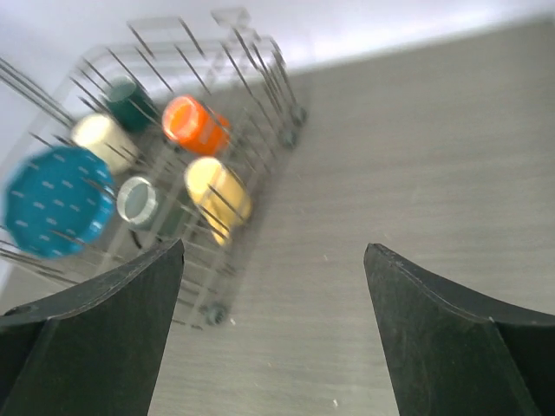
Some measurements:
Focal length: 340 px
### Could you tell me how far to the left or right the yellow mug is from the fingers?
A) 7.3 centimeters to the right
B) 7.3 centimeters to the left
B) 7.3 centimeters to the left

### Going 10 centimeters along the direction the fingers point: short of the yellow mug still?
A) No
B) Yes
B) Yes

